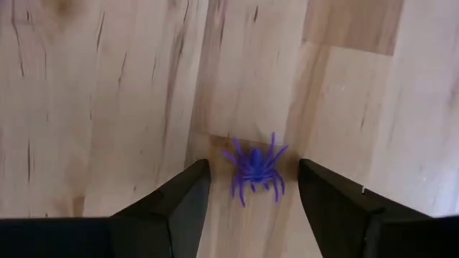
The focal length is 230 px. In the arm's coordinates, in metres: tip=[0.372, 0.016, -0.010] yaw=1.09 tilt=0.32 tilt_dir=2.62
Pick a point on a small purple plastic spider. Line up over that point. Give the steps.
Small purple plastic spider: at (257, 172)
Spot straight below the gripper: (256, 168)
Gap right in the image ≈ 0.000 m
Gap up in the image ≈ -0.001 m
Image right, in the arm's axes = (cos(yaw), sin(yaw)) = (cos(1.09), sin(1.09)) = (0.462, 0.887)
Image up, in the arm's axes = (-sin(yaw), cos(yaw)) = (-0.887, 0.462)
Move = gap right × image right + gap up × image up = 0.000 × (0.462, 0.887) + (-0.001) × (-0.887, 0.462) = (0.001, 0.000) m
Goal = tip + move = (0.372, 0.016) + (0.001, 0.000) = (0.373, 0.016) m
Distance to move = √(0.001² + 0.000²) = 0.001 m
Lined up before the move (within 0.02 m)? 0.001 < 0.02, so yes
